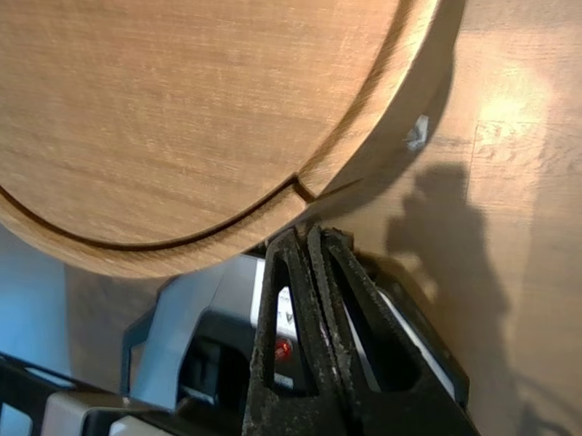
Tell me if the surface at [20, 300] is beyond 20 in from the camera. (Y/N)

Y

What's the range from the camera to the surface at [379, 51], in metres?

Roughly 0.236 m

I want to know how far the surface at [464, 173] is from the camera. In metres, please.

Roughly 0.771 m

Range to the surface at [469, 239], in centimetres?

Roughly 78.1 cm

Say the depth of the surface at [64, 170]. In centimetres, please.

Roughly 33.6 cm

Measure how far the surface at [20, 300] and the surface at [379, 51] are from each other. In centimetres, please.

Roughly 100.5 cm

